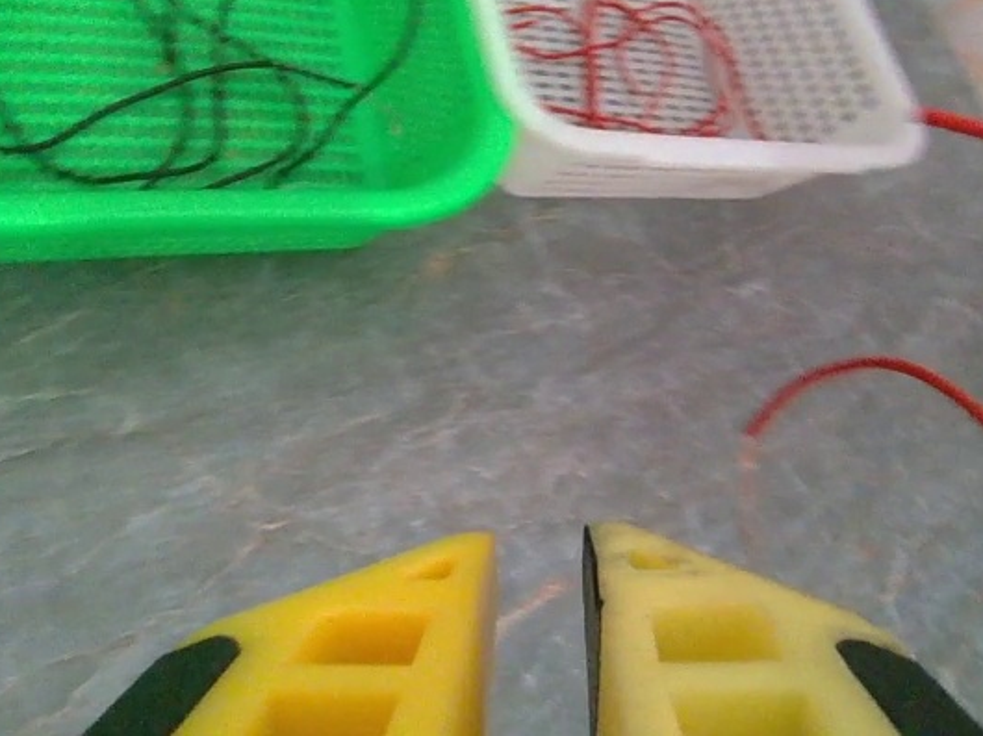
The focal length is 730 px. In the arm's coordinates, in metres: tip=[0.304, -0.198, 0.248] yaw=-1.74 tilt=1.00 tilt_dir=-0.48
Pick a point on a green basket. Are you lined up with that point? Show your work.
Green basket: pixel (43, 23)
Going straight down, the gripper lands at: (292, 637)
Error right in the picture ≈ -0.153 m
Error up in the picture ≈ 0.261 m
Picture right, in the arm's axes = (cos(yaw), sin(yaw)) = (cos(-1.74), sin(-1.74)) = (-0.168, -0.986)
Picture up, in the arm's axes = (-sin(yaw), cos(yaw)) = (0.986, -0.168)
Move = error right * picture right + error up * picture up = -0.153 * (-0.168, -0.986) + 0.261 * (0.986, -0.168) = (0.283, 0.107) m
New position = tip + move = (0.304, -0.198) + (0.283, 0.107) = (0.587, -0.091) m
Distance to move = sqrt(0.283^2 + 0.107^2) = 0.303 m
Lined up (within 0.02 m)? 0.303 >= 0.02, so no
